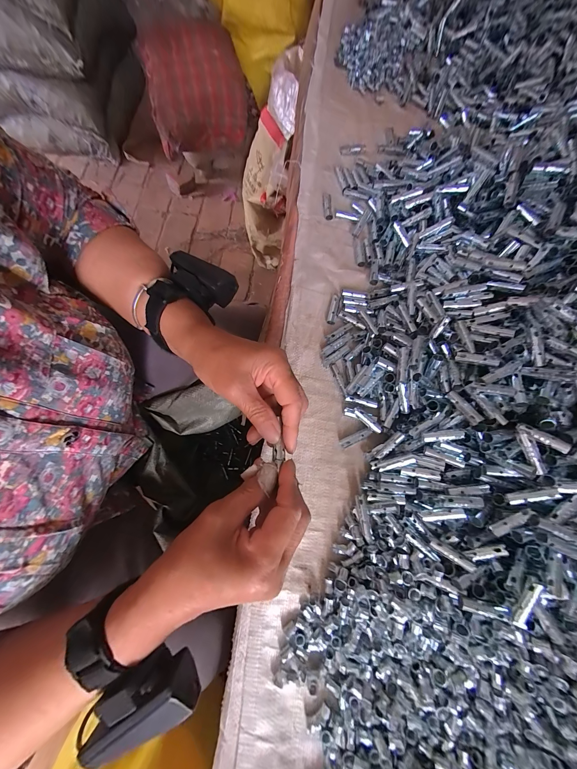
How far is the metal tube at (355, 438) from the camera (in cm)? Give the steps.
Edges: (340, 445), (371, 431)
True span ≈ 4.1 cm
Span in pixels = sqrt((371 - 340)^2 + (445 - 431)^2) = 34 px
Focal length ≈ 270 px
Depth = focal length * true span / span in pixels = 270 * 4.1 / 34 = 32.6 cm
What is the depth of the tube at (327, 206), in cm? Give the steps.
Edges: (326, 192), (329, 220)
True span ≈ 4.2 cm
Span in pixels = sqrt((329 - 326)^2 + (220 - 192)^2) = 28 px
Depth = focal length * true span / span in pixels = 270 * 4.2 / 28 = 40.5 cm
